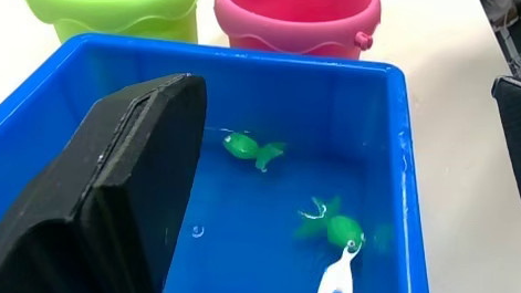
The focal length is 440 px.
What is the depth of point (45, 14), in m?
0.26
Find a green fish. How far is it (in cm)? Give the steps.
Pixel: (242, 146)
Edge pixels: (225, 146), (275, 157)
Apparent span = √((275 − 225)² + (157 − 146)²) = 51 px
True span ≈ 3.1 cm
Depth = focal length × true span / apparent span = 440 × 3.1 / 51 = 26.7 cm
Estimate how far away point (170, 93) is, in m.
0.07
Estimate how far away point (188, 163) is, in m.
0.08
